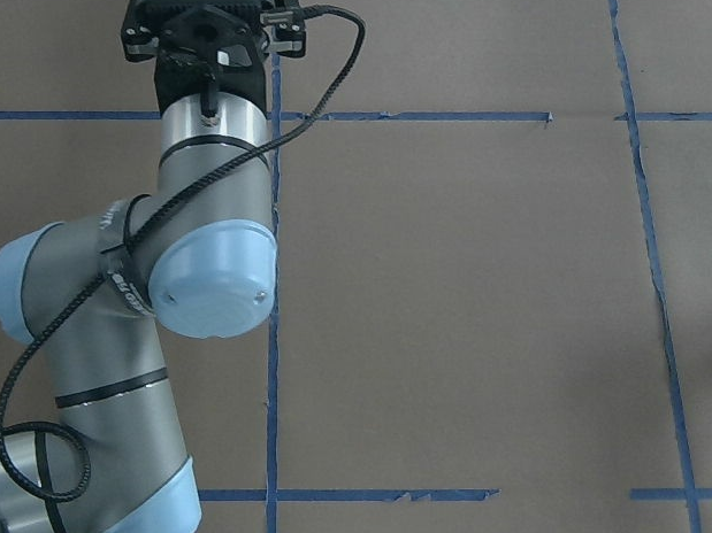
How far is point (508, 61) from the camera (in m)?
0.927
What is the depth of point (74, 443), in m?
0.504
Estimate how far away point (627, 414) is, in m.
0.787
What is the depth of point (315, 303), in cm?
82.3
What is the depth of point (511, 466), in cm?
76.7
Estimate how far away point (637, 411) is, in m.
0.788
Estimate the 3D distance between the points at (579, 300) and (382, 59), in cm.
34.3
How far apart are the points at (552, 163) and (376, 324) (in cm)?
27.0
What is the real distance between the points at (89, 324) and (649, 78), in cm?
70.8
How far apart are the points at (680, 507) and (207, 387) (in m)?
0.462
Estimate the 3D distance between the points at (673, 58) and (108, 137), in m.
0.652
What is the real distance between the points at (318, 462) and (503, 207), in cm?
33.0
